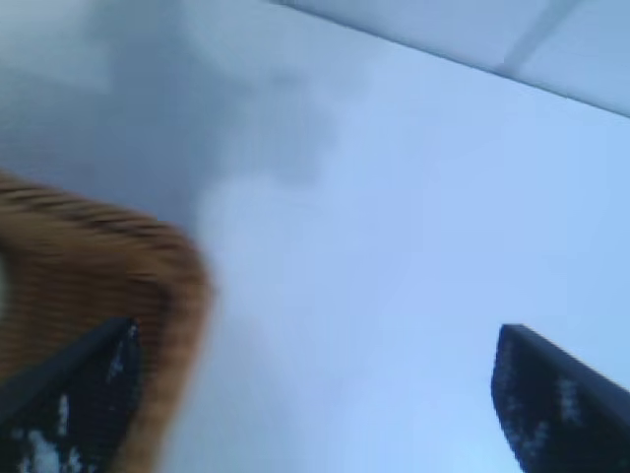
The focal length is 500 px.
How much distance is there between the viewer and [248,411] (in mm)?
285

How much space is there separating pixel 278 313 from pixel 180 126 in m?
0.13

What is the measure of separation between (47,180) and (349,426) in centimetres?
22.8

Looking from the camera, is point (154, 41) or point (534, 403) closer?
point (534, 403)

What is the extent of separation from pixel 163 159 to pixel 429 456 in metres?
0.23

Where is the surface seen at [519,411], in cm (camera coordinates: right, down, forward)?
(4.3, 4.0, 10.9)

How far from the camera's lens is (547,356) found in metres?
0.10

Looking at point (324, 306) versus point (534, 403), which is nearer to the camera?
point (534, 403)

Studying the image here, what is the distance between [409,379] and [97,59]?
0.886 feet

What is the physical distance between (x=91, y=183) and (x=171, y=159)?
5.0cm

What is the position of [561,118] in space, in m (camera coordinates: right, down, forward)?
(0.150, -0.066, 0.314)

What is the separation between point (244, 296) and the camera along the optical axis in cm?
29.2

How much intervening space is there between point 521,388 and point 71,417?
3.48 inches

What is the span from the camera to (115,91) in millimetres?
312

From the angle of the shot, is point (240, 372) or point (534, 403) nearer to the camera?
point (534, 403)

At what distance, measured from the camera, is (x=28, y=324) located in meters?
0.29

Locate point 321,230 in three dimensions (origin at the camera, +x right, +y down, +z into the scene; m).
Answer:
(0.002, 0.003, 0.304)

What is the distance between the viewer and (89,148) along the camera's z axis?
308 mm

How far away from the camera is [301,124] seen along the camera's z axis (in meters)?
0.31

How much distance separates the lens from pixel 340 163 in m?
0.31

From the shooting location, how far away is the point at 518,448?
4.33 inches
